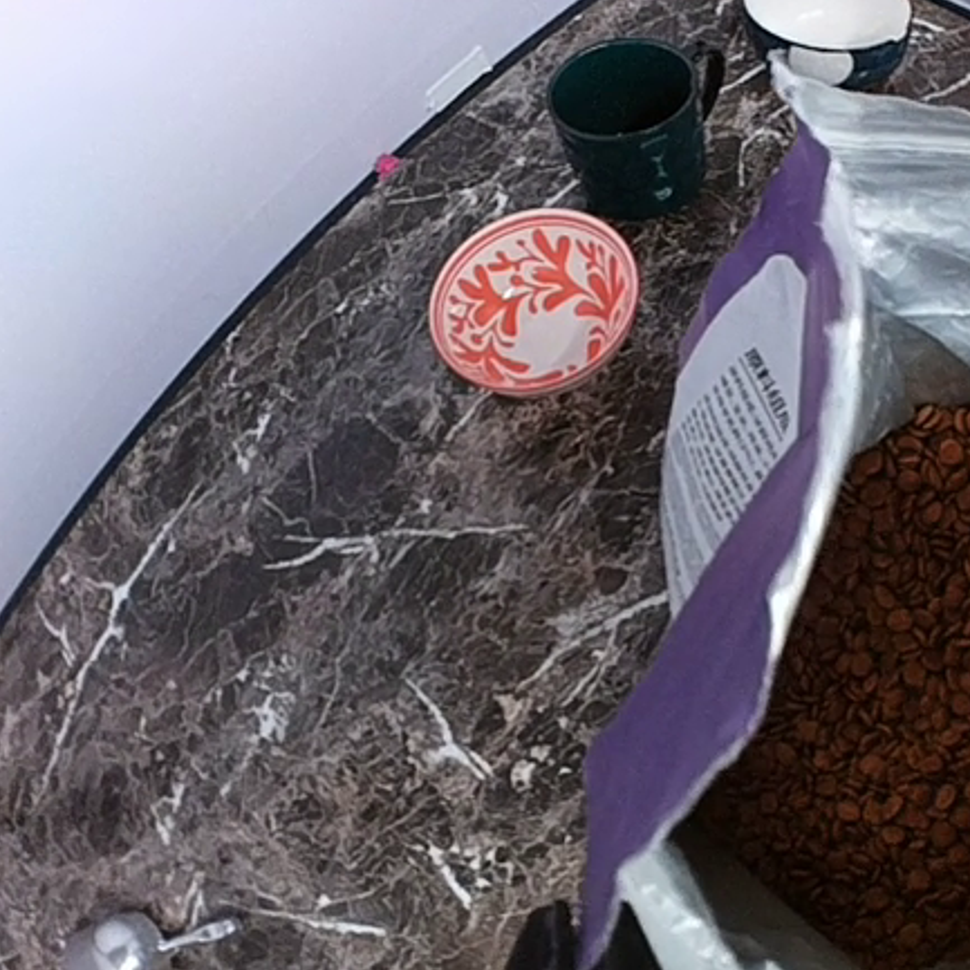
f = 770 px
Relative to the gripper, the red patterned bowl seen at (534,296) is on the left.
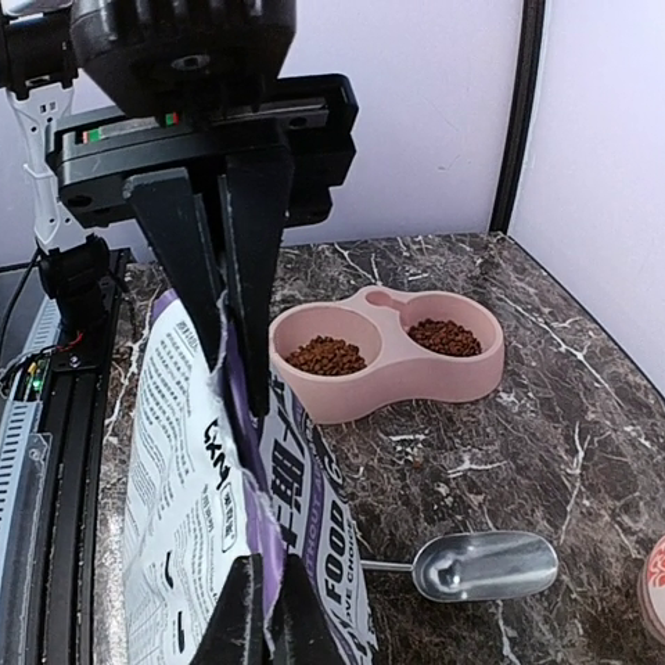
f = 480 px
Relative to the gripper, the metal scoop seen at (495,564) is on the right.
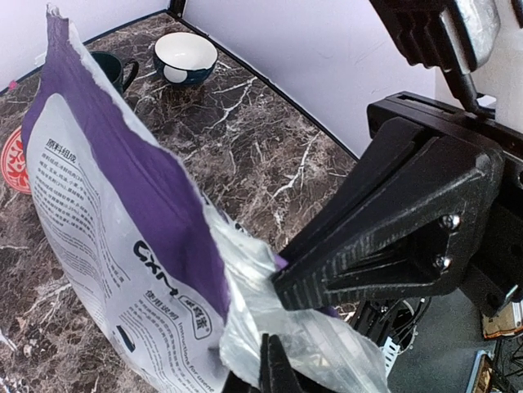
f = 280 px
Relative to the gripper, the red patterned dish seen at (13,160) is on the left.
